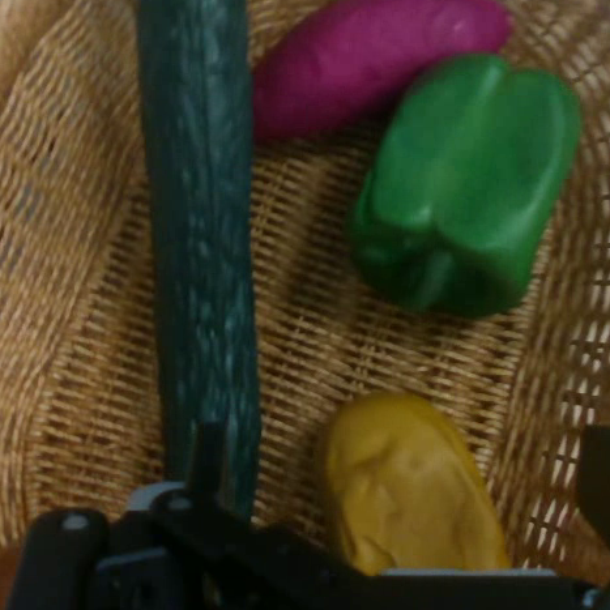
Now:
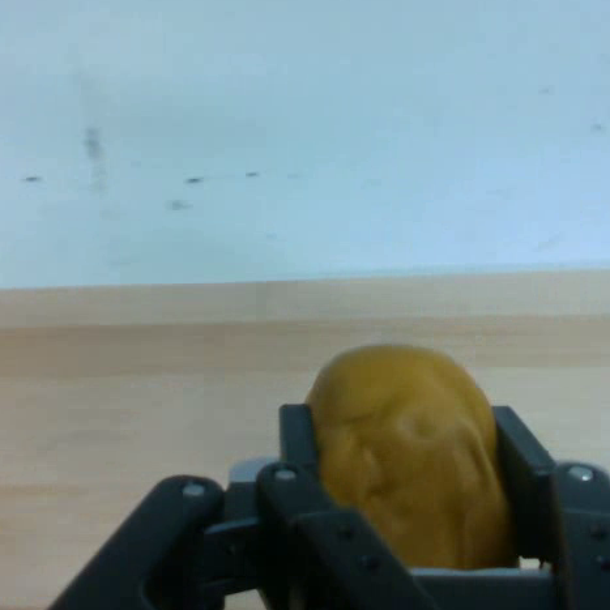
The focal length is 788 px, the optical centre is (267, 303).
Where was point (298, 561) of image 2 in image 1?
on the gripper
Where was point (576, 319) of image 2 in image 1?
out of view
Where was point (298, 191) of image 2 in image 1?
out of view
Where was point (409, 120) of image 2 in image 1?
out of view
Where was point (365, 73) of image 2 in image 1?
out of view
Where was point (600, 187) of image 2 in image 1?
out of view
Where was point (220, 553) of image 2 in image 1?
moved
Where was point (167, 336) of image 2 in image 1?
out of view
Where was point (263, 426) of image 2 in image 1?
out of view
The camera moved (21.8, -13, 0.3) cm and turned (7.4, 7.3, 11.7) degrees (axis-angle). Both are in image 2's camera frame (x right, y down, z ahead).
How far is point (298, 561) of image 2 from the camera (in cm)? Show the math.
Match in image 1: it moves with the camera, so can't triangulate
Depth ≈ 11.3 cm
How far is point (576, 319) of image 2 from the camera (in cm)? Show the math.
Match in image 1: out of view, so can't triangulate
Depth ≈ 35.6 cm
